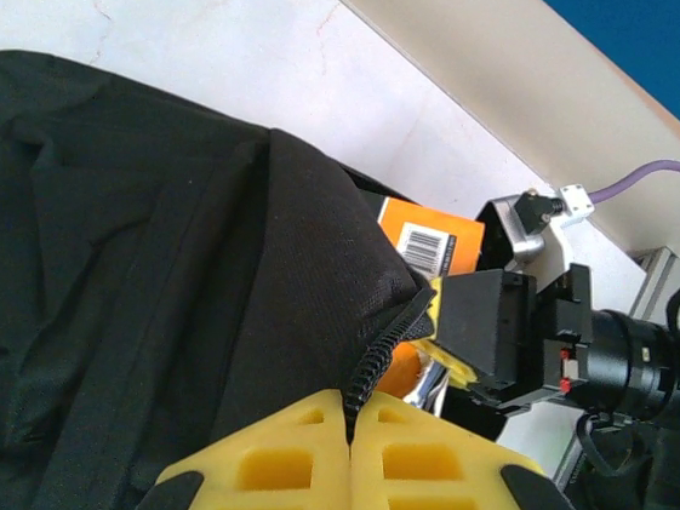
Which one is farther, camera-wise: the point at (580, 132) or the point at (461, 479)?
The point at (580, 132)
How much distance separates the camera from the point at (615, 354)?
24.2 centimeters
depth from camera for the point at (193, 82)
48.0 centimeters
Going by depth from the camera, is the point at (341, 120) the nearer one relative to the point at (364, 5)? Write 1 for yes and 0 for no.
1
